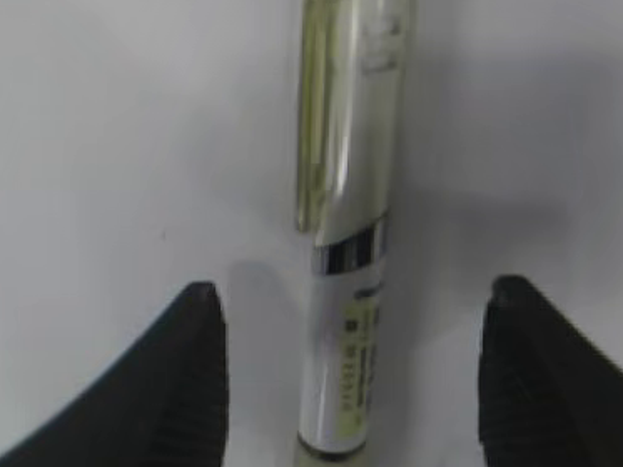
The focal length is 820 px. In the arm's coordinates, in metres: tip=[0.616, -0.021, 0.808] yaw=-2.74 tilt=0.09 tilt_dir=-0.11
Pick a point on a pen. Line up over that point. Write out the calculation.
Pen: at (353, 247)
Going straight down, the gripper lands at: (349, 280)
Offset right in the image ≈ 0.000 m
Offset up in the image ≈ 0.005 m
Image right, in the arm's axes = (cos(yaw), sin(yaw)) = (cos(-2.74), sin(-2.74)) = (-0.920, -0.391)
Image up, in the arm's axes = (-sin(yaw), cos(yaw)) = (0.391, -0.920)
Move = offset right × image right + offset up × image up = 0.000 × (-0.920, -0.391) + 0.005 × (0.391, -0.920) = (0.002, -0.005) m
Goal = tip + move = (0.616, -0.021) + (0.002, -0.005) = (0.618, -0.026) m
Length of the move = √(0.002² + (-0.005)²) = 0.005 m
Lined up before the move (within 0.02 m)? 0.005 < 0.02, so yes
